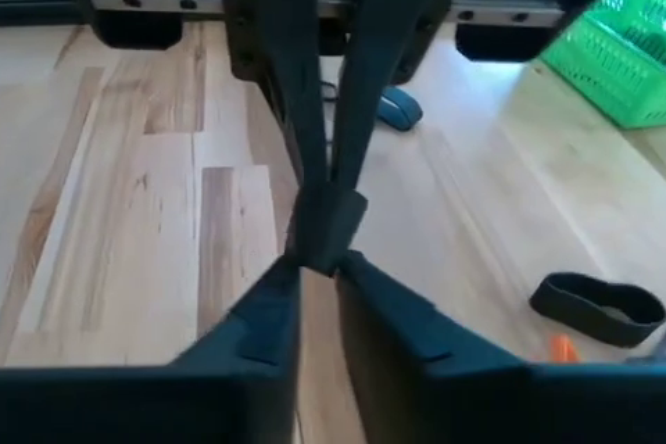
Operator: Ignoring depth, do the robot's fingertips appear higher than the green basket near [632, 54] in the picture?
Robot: no
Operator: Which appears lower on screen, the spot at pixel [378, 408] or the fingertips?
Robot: the spot at pixel [378, 408]
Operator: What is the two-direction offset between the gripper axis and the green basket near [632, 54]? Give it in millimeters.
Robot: right 234 millimeters and up 37 millimeters
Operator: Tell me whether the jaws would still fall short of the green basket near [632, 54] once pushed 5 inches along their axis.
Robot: yes
